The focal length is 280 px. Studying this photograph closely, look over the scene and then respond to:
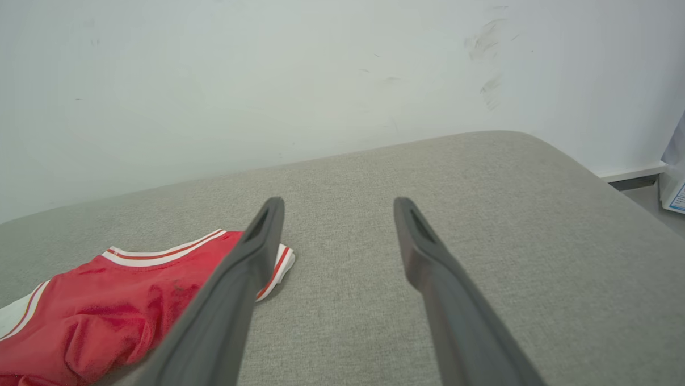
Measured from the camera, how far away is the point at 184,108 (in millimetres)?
561

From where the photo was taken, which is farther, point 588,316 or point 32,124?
point 32,124

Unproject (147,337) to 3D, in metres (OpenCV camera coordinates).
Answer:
(-0.154, 0.114, 0.210)

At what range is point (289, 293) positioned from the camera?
0.252m

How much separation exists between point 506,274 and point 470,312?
0.694 feet

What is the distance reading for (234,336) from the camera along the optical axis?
6.4cm

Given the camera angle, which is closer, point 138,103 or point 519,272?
point 519,272

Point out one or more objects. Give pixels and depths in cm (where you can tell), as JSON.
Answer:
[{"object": "white box", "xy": [684, 180]}, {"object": "garment", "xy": [105, 306], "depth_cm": 22.3}]

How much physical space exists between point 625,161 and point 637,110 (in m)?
0.152

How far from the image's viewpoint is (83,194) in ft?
2.174

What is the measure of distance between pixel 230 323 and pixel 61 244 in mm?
499

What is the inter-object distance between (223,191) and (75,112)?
440mm

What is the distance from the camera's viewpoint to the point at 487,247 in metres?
0.267

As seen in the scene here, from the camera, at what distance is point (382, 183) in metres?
0.367

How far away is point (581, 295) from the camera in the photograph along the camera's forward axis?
22.1 cm

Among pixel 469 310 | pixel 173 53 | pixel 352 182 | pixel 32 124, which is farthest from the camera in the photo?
pixel 32 124

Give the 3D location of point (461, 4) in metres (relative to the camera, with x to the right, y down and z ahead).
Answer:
(0.215, -0.340, 0.489)

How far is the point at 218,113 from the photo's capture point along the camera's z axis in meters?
0.573
